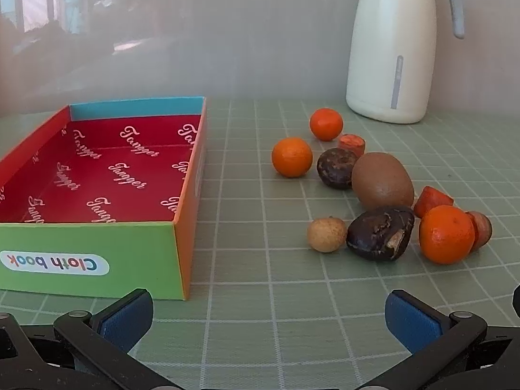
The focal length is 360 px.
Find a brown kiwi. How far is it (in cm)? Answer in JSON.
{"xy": [382, 182], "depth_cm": 26.8}
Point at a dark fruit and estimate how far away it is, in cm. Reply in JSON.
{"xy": [380, 233], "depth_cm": 23.0}
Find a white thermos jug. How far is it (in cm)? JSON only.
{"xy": [393, 49], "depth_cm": 43.3}
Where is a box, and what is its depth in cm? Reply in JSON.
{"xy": [89, 207], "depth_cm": 28.1}
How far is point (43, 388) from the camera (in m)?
0.053
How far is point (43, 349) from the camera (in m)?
0.077
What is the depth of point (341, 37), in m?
0.539
